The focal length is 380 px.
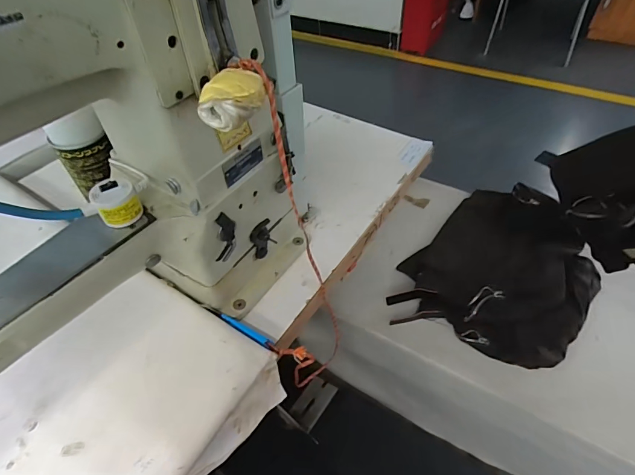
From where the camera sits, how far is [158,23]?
0.831ft

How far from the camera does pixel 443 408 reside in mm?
724

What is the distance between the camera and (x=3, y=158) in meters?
0.658

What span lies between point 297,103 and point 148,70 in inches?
7.89

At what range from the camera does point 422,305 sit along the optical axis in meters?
0.681

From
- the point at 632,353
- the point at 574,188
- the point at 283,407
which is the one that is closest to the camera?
the point at 574,188

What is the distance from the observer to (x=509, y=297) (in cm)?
61.3

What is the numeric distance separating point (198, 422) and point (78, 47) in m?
0.327

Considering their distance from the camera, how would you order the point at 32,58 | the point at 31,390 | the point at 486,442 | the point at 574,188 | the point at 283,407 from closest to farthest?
the point at 32,58, the point at 31,390, the point at 574,188, the point at 486,442, the point at 283,407

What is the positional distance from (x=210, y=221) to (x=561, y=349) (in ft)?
1.837

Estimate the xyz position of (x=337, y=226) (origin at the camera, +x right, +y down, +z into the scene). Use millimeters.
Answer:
(30, -15, 553)

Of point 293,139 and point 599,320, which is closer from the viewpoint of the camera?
point 293,139

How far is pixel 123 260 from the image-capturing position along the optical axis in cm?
34.2

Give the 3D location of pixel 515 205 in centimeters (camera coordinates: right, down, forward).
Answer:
(39.6, -6.5, 75.6)

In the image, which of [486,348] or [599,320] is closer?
[486,348]

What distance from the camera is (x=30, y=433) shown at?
364 millimetres

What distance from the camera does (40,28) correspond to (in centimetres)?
21.4

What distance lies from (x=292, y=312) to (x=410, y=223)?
46.6 centimetres

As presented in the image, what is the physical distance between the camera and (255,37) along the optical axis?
1.064ft

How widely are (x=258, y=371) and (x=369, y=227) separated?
0.888 feet

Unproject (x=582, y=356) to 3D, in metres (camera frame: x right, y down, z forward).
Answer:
(0.632, 0.285, 0.903)

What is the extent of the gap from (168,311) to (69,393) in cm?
12.2

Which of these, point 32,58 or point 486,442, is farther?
point 486,442
